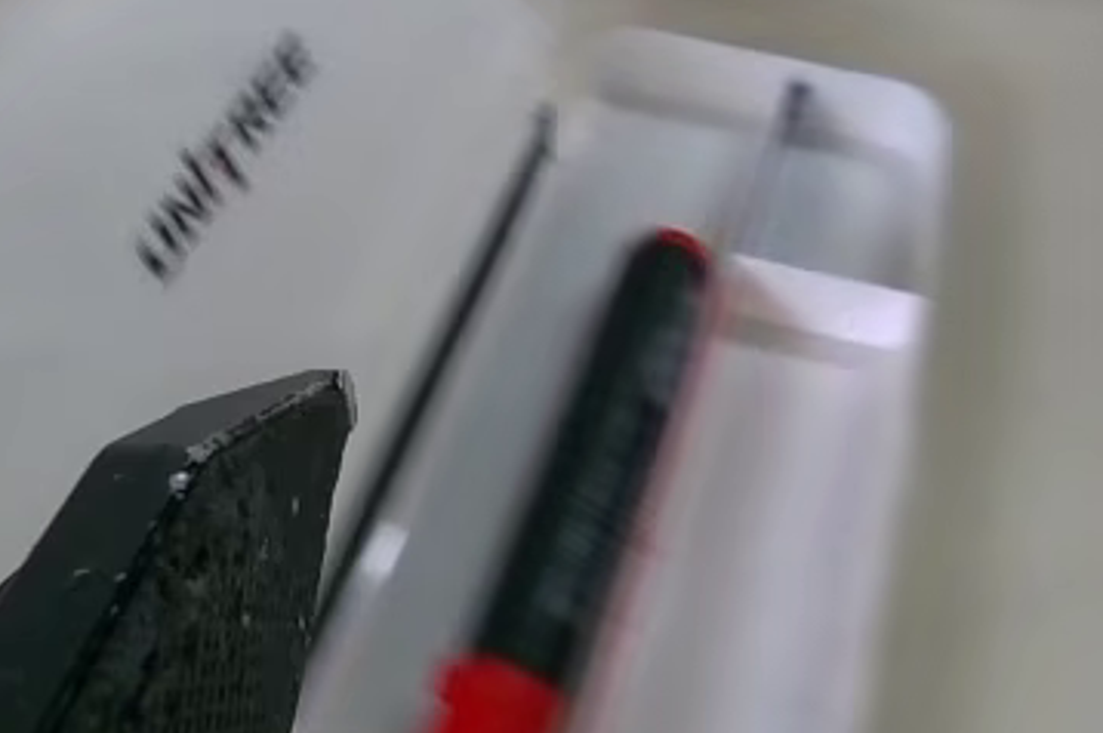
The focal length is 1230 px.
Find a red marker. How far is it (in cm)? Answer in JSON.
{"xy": [562, 568], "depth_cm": 18.7}
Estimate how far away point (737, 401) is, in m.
0.23
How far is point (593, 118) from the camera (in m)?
0.27
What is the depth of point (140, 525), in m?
0.07
